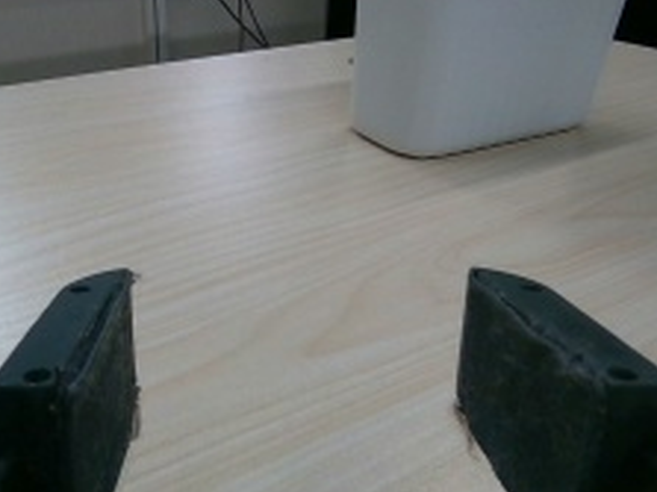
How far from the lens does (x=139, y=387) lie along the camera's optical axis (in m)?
0.181

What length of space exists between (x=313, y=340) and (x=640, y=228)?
17.2cm

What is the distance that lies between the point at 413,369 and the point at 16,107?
1.047 ft

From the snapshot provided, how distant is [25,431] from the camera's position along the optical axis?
0.218 ft

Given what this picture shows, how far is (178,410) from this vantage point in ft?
0.573

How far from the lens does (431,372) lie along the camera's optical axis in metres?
0.201

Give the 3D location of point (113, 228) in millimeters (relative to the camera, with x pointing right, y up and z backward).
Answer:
(-91, 7, -261)

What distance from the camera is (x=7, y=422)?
66mm

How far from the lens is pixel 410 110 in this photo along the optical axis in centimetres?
33.4

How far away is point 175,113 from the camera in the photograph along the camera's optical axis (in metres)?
0.395

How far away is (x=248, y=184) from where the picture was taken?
0.310 metres

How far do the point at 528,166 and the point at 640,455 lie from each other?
0.294m

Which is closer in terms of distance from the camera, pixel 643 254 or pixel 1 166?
pixel 643 254

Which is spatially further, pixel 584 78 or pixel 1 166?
pixel 584 78

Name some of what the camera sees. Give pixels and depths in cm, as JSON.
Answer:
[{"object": "holder", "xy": [478, 48], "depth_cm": 32.4}]

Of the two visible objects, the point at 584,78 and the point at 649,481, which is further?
the point at 584,78

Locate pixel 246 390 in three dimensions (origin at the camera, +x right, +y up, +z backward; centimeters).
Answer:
(-2.4, -4.2, -18.5)

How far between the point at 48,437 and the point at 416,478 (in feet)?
0.382
